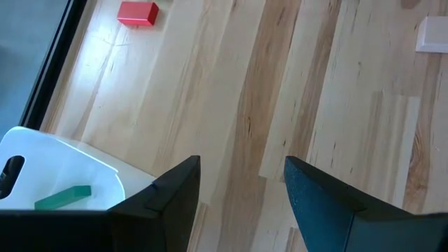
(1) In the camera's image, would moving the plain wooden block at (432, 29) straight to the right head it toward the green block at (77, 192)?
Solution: no
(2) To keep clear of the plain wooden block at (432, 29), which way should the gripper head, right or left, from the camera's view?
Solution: left
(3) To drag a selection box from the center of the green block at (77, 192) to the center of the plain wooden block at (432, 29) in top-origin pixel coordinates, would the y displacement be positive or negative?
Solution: negative
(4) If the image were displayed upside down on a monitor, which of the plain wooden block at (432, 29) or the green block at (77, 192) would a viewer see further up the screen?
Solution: the green block
